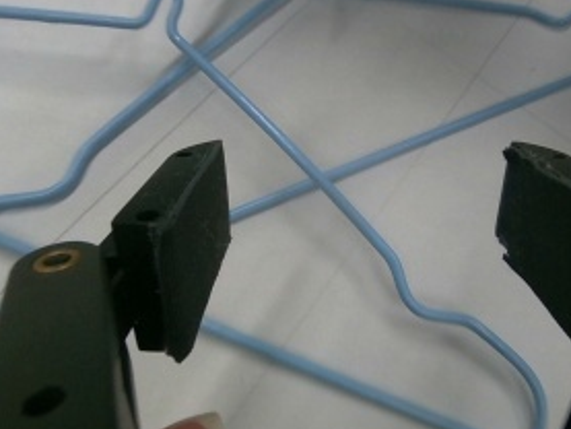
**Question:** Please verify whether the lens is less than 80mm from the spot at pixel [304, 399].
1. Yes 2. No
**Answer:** 2.

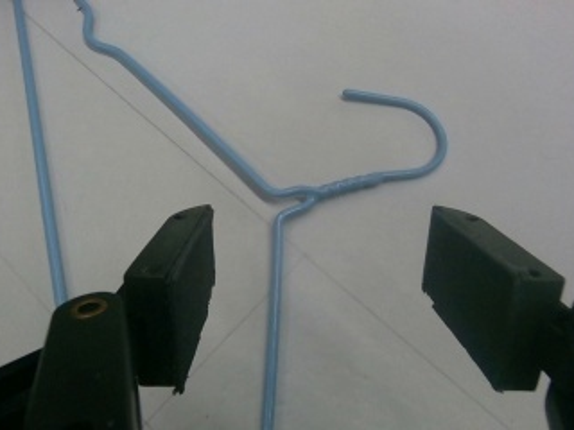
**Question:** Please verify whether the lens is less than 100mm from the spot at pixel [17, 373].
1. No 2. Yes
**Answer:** 2.

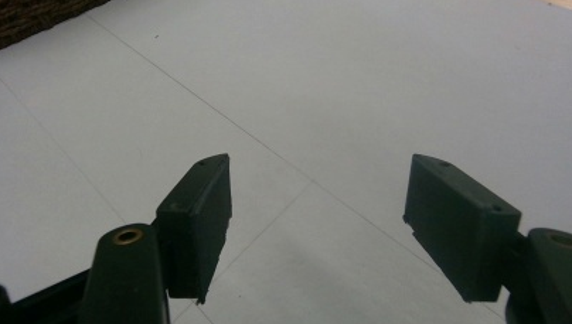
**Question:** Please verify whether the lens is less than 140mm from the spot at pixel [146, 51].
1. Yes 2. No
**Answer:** 2.

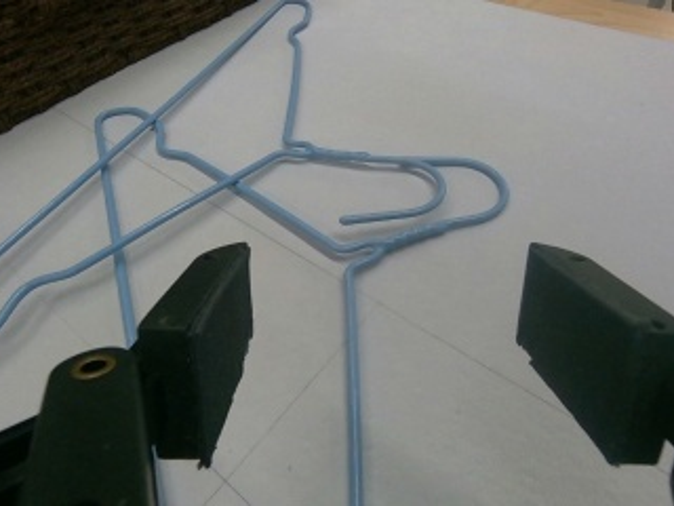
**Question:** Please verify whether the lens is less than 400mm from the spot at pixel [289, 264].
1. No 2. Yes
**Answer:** 2.

